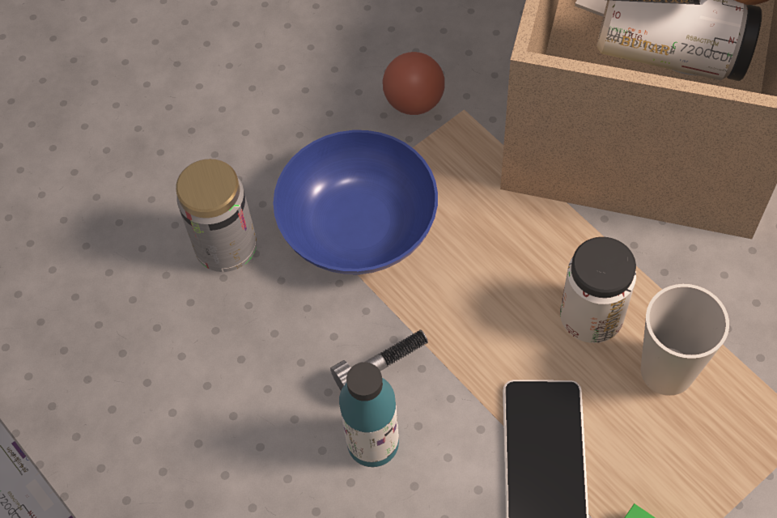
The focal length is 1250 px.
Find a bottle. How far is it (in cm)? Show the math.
Location: (369, 416)
Edge pixels: (342, 417), (396, 411)
Apparent size = sqrt((396 - 342)^2 + (417 - 411)^2) = 54 px
True size: about 4.7 cm
Distance = focal length * true size / apparent size = 1250 * 4.7 / 54 = 108.8 cm
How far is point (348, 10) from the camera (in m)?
1.43
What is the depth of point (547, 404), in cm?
118.4
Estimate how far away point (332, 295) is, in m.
1.26
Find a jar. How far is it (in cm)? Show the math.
Location: (597, 289)
Edge pixels: (565, 281), (629, 297)
Apparent size = sqrt((629 - 565)^2 + (297 - 281)^2) = 66 px
True size: about 6.0 cm
Distance = focal length * true size / apparent size = 1250 * 6.0 / 66 = 113.6 cm
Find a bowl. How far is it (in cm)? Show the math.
Location: (355, 201)
Edge pixels: (273, 202), (437, 202)
Apparent size = 437 - 273 = 164 px
True size: about 16.5 cm
Distance = focal length * true size / apparent size = 1250 * 16.5 / 164 = 125.8 cm
